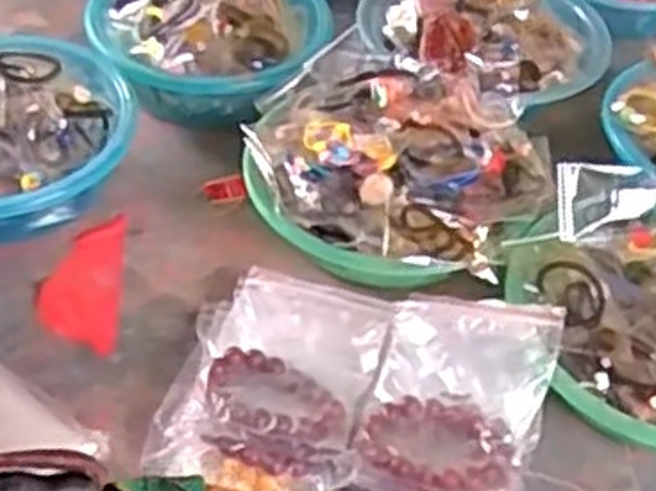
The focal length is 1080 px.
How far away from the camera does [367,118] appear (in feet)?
2.830

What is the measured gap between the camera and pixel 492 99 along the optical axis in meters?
0.904

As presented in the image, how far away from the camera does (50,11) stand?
43.63 inches

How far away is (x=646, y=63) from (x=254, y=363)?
48.1 cm

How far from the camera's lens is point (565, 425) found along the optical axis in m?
0.785

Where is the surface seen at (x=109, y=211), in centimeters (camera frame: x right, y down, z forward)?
(-18.7, -2.9, 92.8)

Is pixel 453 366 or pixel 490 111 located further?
pixel 490 111

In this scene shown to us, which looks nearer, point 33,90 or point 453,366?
point 453,366

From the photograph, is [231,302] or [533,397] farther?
[231,302]

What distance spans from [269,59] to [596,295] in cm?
37.6

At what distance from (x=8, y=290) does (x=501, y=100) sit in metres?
0.430

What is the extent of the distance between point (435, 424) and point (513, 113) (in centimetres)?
28.7

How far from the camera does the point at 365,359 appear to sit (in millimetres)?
801

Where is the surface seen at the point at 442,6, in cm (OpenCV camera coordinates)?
(11.1, -23.2, 103.7)

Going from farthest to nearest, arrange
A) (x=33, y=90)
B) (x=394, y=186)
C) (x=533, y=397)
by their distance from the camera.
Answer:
(x=33, y=90), (x=394, y=186), (x=533, y=397)

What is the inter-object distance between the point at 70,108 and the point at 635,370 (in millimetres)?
499

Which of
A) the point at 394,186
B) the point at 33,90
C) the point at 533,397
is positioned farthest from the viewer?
the point at 33,90

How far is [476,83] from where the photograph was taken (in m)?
0.916

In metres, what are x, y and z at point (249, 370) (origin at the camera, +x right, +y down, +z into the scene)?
(-0.054, 0.086, 0.751)

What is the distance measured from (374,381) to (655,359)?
0.645 feet

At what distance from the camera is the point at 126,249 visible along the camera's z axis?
0.890 m

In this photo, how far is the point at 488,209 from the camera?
84.5 centimetres

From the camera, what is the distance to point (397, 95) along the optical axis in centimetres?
88.3
